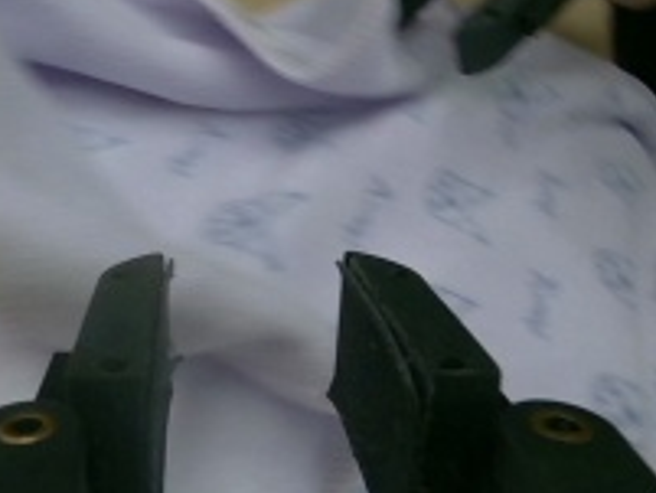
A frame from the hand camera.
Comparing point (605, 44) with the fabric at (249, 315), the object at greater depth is point (605, 44).
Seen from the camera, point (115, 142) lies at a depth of 20.5 centimetres.
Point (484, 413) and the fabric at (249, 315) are 8.0 centimetres apart.
